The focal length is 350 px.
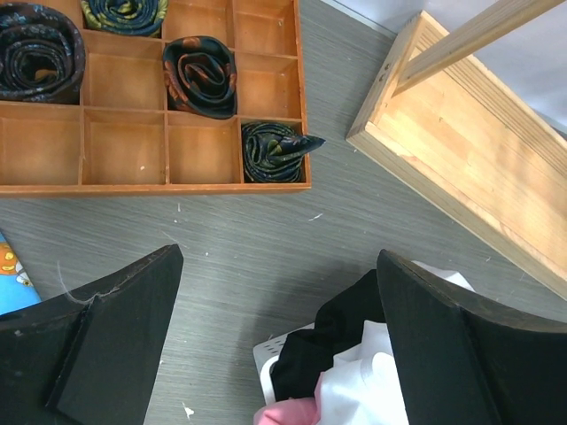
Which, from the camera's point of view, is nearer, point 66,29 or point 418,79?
point 66,29

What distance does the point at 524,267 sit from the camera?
2.043 ft

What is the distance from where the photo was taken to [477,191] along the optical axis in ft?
1.972

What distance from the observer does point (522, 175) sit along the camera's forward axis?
64.7cm

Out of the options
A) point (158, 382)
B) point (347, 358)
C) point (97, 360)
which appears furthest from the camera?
point (158, 382)

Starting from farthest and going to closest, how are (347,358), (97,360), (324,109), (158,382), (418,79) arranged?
1. (324,109)
2. (418,79)
3. (158,382)
4. (347,358)
5. (97,360)

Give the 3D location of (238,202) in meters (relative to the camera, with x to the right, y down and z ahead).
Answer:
(-0.058, -0.016, 0.455)

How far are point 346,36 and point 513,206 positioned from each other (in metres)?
0.427

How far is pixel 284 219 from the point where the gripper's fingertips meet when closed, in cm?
32.7

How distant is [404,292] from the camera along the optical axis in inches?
4.55

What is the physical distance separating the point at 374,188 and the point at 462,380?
0.471 m

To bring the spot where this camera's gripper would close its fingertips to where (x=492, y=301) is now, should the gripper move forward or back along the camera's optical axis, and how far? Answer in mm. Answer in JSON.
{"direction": "back", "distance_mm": 62}

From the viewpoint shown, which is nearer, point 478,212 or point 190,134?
point 190,134

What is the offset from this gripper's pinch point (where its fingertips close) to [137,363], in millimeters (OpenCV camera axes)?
(-42, 28, -45)

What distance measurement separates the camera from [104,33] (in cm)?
36.8

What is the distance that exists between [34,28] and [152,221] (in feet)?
0.741

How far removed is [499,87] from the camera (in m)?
0.579

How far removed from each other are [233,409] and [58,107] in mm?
397

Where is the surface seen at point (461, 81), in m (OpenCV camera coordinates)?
(0.309, -0.230, 0.599)

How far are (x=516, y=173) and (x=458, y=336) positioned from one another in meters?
0.695

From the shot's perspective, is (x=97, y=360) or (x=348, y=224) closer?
(x=97, y=360)

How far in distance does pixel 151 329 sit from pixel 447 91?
0.633 metres

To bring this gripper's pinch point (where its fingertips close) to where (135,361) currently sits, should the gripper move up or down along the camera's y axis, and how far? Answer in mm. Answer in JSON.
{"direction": "down", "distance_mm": 27}

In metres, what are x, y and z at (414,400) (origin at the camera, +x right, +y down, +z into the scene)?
(0.041, 0.058, 0.107)

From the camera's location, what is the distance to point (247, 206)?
459 millimetres

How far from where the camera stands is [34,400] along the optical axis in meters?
0.065

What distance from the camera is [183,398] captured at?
411 millimetres
